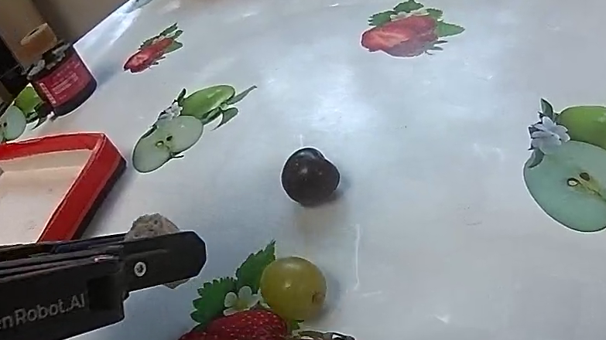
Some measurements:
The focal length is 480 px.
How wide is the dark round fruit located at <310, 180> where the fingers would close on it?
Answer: Approx. 2.7 centimeters.
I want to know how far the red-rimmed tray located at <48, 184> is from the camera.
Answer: Approx. 34.3 centimeters.
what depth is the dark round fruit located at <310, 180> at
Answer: Approx. 22.9 centimeters.
